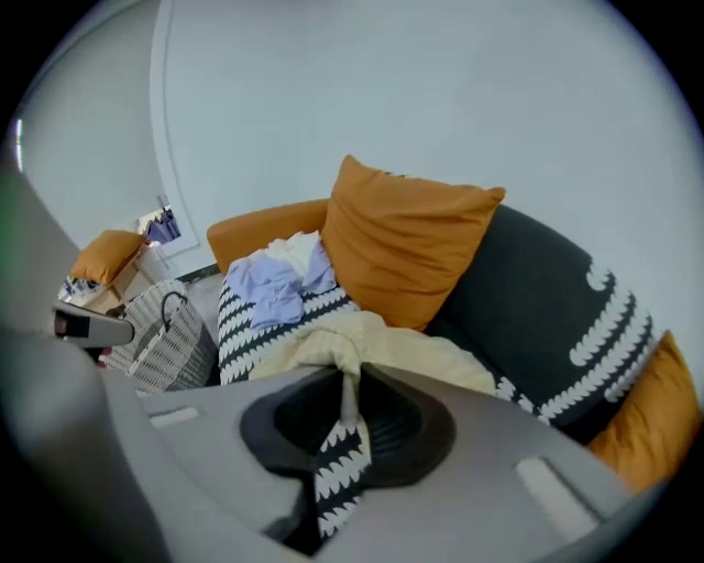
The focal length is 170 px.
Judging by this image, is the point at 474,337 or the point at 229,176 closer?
the point at 474,337

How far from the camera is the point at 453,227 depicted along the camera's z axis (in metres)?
0.25

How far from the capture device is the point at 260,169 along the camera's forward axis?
2.964 ft

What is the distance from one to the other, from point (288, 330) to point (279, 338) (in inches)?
1.03

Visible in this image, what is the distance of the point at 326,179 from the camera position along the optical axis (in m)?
0.99

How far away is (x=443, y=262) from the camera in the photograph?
276mm

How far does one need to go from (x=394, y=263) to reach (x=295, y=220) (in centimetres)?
43.6

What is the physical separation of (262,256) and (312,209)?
263mm

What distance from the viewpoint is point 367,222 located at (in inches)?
14.48

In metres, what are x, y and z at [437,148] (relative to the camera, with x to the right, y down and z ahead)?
(0.236, -0.377, 0.366)

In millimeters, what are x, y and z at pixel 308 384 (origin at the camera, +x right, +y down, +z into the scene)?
(-22, 50, 72)

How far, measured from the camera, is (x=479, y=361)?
31.4cm

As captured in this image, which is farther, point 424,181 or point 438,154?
point 438,154

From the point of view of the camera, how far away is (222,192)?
86.0 centimetres

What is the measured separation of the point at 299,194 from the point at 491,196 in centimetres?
126.3

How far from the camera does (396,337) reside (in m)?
0.32

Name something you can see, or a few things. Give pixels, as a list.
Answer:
- cream garment [378, 350]

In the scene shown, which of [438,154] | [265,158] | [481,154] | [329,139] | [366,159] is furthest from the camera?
[265,158]
